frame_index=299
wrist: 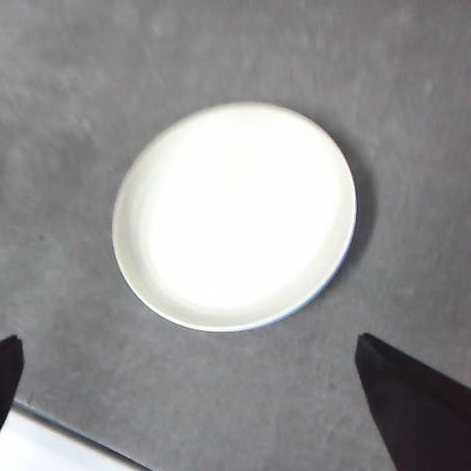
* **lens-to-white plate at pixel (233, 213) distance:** 0.400 m.
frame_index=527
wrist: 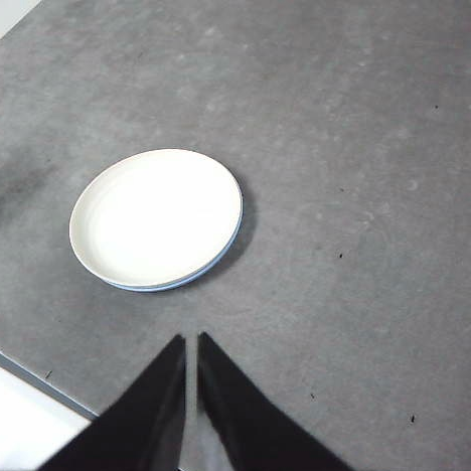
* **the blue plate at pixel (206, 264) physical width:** 0.211 m.
